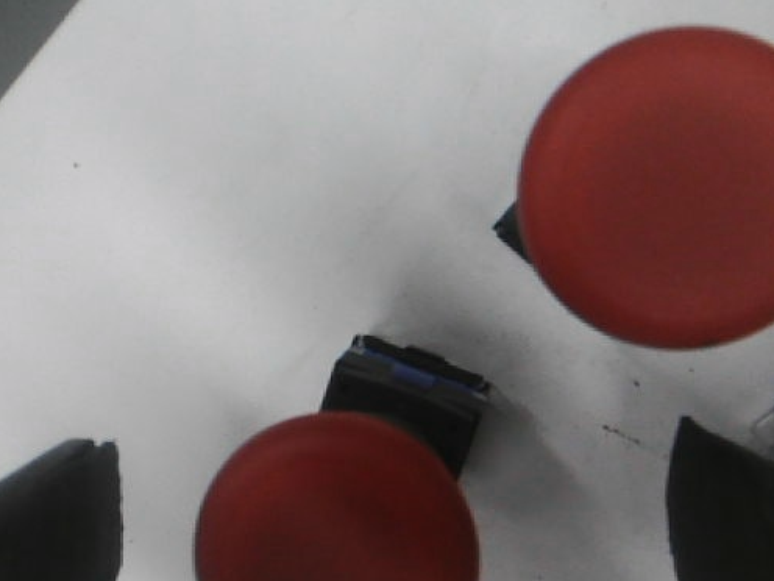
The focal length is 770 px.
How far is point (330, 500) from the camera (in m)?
0.099
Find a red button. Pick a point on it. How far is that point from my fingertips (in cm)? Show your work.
Where the fingertips would meet: pixel (393, 533), depth ≈ 11.6 cm
Red button: pixel (687, 171), depth ≈ 9.1 cm
Ahead = object depth − fingertip depth = 9.1 − 11.6 = -2.5 cm
Right of the fingertips ≈ 3.5 cm
Down from the fingertips ≈ -5.0 cm
Total distance = √(ahead² + right² + down²) = √((-2.5)² + 3.5² + (-5.0)²) = 6.6 cm
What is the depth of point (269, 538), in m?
0.100
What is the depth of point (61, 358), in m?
0.186
